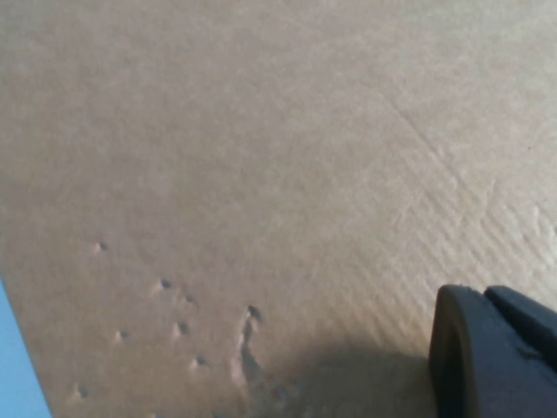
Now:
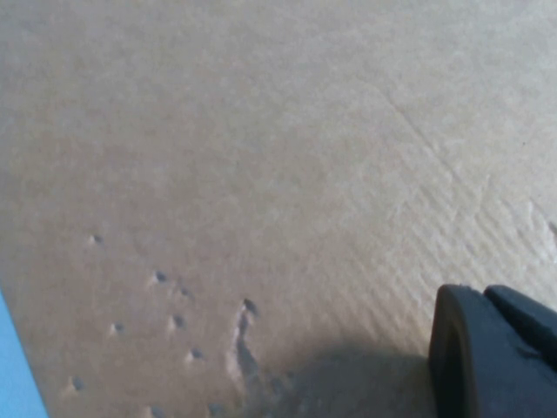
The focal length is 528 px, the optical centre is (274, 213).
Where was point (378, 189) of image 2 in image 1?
[382, 195]
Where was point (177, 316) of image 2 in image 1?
[181, 323]
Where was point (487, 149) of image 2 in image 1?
[493, 153]
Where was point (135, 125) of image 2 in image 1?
[140, 133]
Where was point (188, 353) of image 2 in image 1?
[193, 360]
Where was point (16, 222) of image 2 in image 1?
[22, 230]
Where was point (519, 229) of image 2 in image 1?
[525, 234]
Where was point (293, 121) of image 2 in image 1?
[297, 127]
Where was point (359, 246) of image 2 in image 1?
[364, 252]
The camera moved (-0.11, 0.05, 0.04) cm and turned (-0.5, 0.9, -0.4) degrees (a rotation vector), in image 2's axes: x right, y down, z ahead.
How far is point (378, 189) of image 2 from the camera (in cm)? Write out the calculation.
Same point in image 1: (382, 195)
Lens distortion: small
Corrected for the turn = (382, 195) rotated by (0.5, -0.9, 0.4) degrees = (374, 191)
Disparity in x = 374 - 378 = -4 px, too small to triangulate
Depth by eye ~ 14.4 cm
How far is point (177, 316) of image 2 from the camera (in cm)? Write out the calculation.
Same point in image 1: (181, 323)
Lens distortion: small
Corrected for the turn = (181, 323) rotated by (0.5, -0.9, 0.4) degrees = (172, 318)
Disparity in x = 172 - 177 = -5 px, too small to triangulate
Depth by eye ~ 11.6 cm
